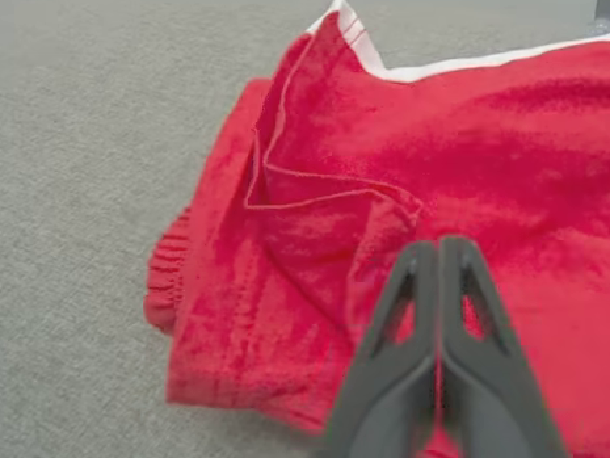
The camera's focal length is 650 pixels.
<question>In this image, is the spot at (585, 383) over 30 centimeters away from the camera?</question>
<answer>No</answer>
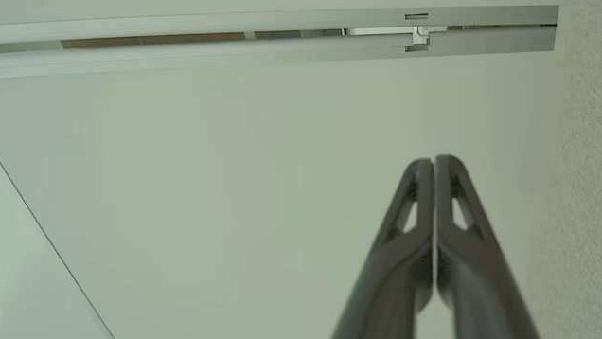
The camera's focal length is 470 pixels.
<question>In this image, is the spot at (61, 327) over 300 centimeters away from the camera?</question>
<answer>No</answer>
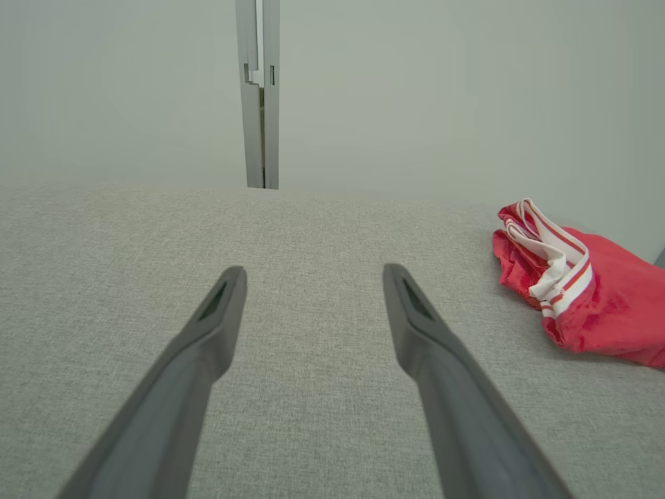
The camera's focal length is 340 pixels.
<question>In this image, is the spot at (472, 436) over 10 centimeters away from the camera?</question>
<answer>No</answer>
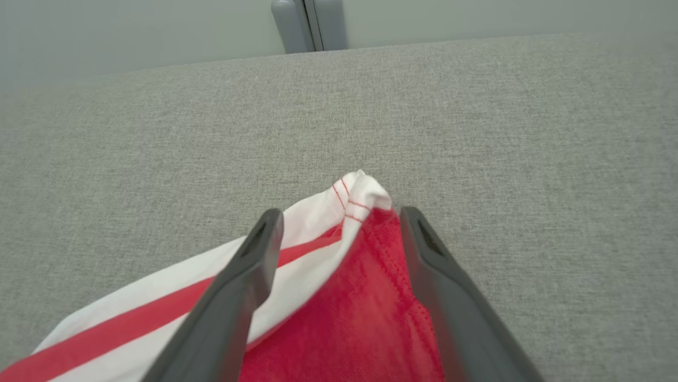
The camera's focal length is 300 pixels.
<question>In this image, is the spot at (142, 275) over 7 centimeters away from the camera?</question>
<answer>Yes</answer>
